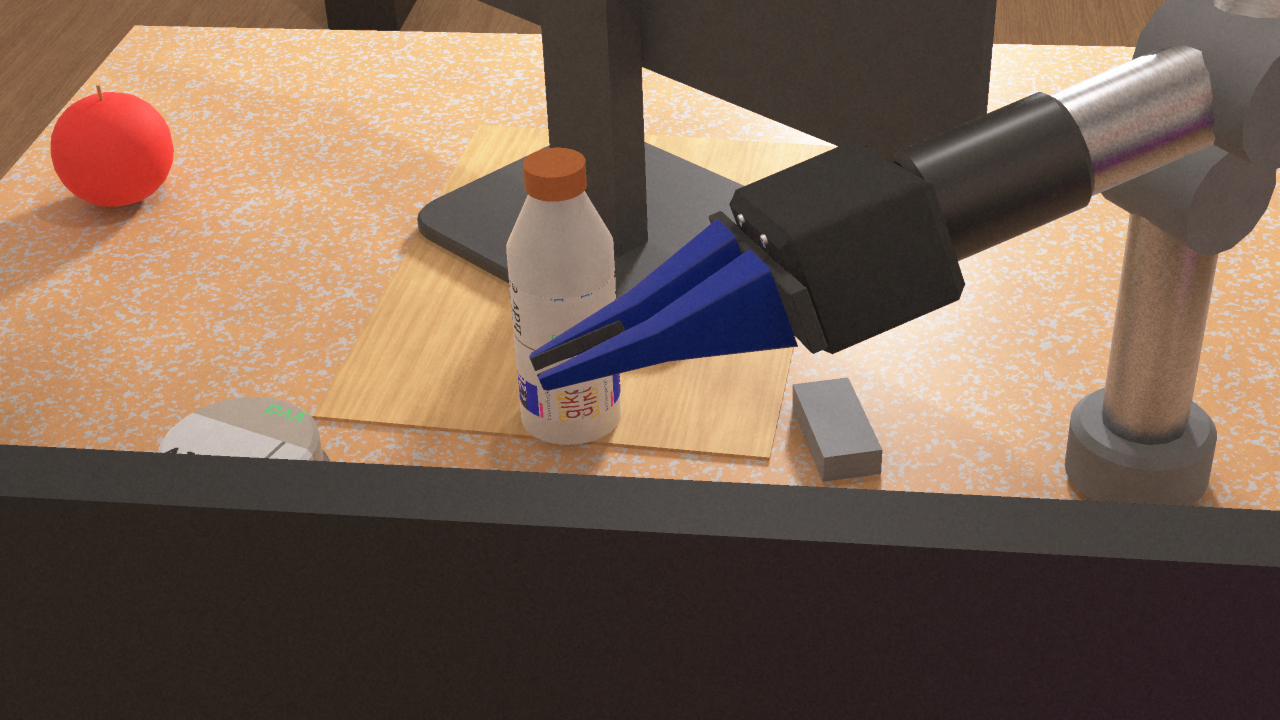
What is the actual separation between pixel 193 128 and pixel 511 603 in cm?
86.8

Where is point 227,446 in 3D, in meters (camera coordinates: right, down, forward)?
(-0.156, 0.033, 0.667)

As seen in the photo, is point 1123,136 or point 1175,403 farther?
point 1175,403

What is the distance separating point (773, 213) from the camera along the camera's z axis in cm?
63.0

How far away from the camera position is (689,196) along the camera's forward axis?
1096mm

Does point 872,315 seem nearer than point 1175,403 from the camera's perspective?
Yes

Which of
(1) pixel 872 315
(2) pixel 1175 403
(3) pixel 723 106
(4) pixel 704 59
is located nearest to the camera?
(1) pixel 872 315

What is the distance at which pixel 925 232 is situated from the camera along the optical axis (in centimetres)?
60.8

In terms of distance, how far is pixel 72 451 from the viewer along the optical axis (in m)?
0.444

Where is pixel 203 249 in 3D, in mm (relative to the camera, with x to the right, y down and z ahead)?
(-269, -68, 1086)

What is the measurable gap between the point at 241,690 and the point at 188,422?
240 millimetres

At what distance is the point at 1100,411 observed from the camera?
0.861 meters

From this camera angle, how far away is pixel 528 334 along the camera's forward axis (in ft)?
2.873

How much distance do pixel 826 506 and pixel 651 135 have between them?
2.600ft

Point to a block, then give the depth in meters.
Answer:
[836,429], 0.888 meters

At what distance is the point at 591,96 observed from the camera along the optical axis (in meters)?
0.992

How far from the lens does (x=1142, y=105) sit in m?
0.635

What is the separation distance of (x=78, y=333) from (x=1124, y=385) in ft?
1.904
